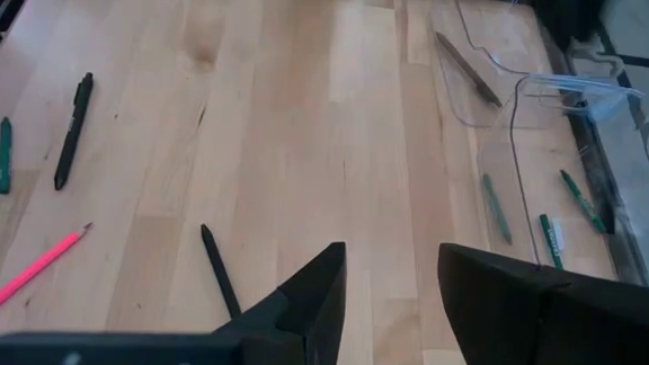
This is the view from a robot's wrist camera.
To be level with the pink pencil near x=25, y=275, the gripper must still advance 17.5 centimetres.
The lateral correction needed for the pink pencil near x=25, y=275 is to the left.
